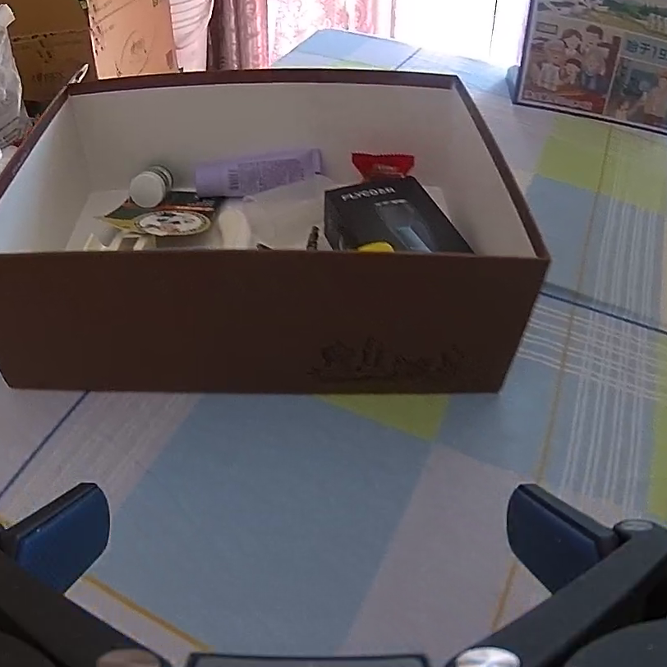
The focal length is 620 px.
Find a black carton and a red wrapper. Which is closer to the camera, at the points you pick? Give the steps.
Black carton: pixel (394, 220), depth ≈ 44.7 cm
Red wrapper: pixel (383, 164), depth ≈ 49.3 cm
Compare the depths: 44.7 < 49.3
Closer: black carton
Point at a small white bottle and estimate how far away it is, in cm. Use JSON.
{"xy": [152, 185], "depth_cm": 50.3}
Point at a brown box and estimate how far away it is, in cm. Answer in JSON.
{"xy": [252, 318], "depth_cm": 34.1}
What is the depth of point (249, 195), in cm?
53.1
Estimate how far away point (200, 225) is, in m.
0.48
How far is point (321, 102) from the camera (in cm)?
49.2
